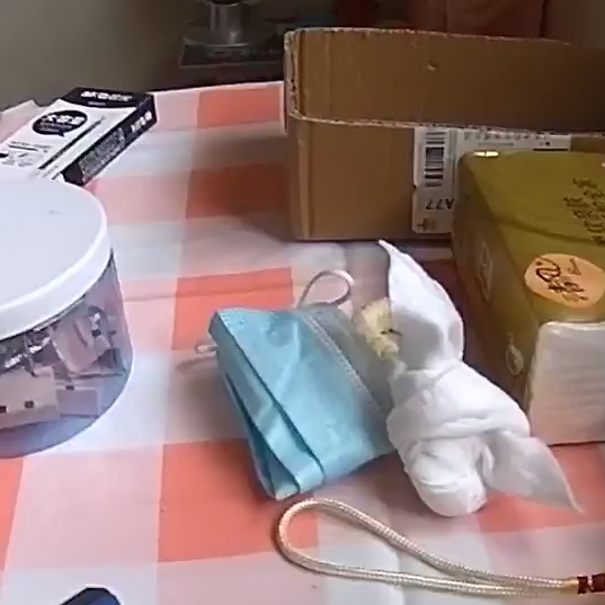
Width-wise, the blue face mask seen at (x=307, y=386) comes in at 5.4 cm.
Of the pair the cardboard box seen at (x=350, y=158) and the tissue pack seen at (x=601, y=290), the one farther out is the cardboard box.
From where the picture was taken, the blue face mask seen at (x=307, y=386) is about 29.6 cm away.
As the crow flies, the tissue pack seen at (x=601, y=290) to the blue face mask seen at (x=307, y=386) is 11.0 cm.
